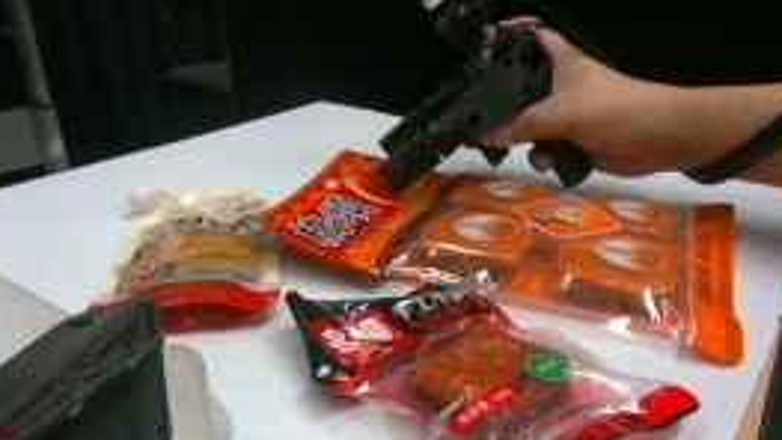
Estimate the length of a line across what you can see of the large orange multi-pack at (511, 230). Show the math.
Physical size: about 26.3 cm
Endpoints: (309, 180), (733, 286)
Apparent size = sqrt((733 - 309)^2 + (286 - 180)^2) = 437 px
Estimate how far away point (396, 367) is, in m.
0.26
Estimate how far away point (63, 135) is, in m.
2.20
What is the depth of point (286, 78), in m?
1.56
